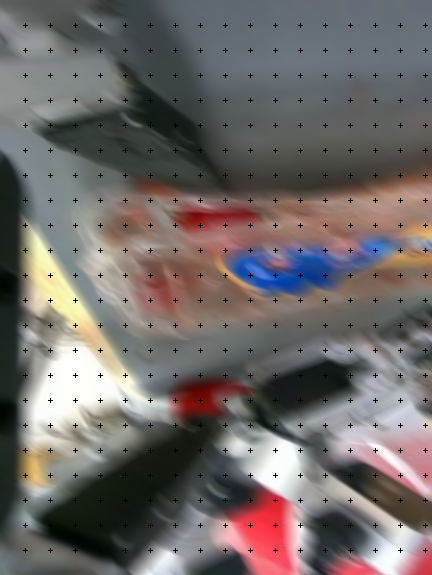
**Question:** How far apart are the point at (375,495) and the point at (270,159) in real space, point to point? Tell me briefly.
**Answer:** roughly 16.3 cm

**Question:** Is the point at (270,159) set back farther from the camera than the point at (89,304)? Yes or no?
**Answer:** No

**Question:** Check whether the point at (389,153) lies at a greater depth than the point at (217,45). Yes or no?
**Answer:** Yes

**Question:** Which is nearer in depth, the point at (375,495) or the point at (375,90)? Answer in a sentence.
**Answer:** It looks like the point at (375,90) is nearer.

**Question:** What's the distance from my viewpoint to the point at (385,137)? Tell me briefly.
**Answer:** Close to 13.2 cm.

